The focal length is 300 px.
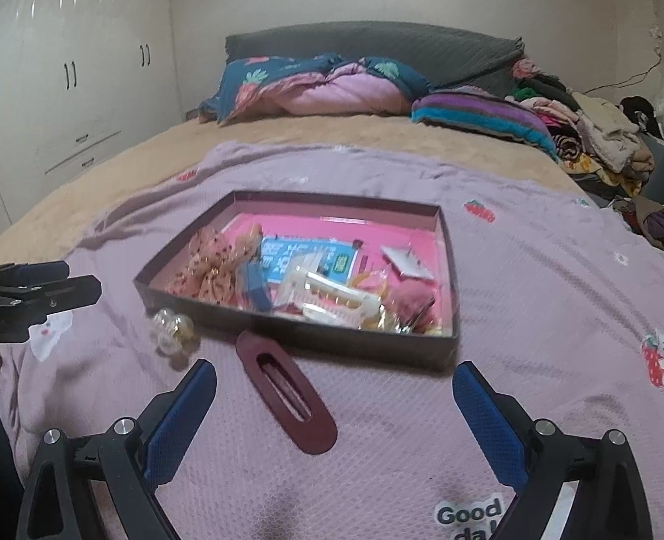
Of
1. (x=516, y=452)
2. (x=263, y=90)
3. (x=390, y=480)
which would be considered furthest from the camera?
(x=263, y=90)

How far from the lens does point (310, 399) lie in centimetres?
18.9

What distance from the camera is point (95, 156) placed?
164.2 centimetres

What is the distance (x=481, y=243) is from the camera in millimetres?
351

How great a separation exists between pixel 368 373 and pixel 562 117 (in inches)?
66.27

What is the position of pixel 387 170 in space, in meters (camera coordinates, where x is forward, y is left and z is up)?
(0.561, -0.110, 0.199)

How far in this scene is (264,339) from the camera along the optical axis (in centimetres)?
22.2

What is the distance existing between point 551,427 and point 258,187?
0.513m

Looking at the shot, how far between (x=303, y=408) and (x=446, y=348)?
11.2 centimetres

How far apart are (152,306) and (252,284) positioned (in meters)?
0.117

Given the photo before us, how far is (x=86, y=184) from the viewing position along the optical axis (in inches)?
30.35

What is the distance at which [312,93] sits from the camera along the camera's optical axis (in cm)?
114.8

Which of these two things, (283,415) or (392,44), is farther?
(392,44)

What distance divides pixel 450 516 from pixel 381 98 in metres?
1.378

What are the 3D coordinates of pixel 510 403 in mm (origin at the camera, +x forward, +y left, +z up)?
(75, -57, -42)

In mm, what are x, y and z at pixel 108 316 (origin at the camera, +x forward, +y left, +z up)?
(263, 253, -49)

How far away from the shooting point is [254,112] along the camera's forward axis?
4.046 feet

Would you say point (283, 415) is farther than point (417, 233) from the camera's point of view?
No

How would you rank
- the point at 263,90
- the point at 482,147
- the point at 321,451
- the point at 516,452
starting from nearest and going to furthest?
the point at 516,452 → the point at 321,451 → the point at 482,147 → the point at 263,90

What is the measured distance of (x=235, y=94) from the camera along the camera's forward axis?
45.96 inches

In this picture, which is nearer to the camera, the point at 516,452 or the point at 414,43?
the point at 516,452

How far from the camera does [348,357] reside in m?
0.228

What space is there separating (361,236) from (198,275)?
20.3cm
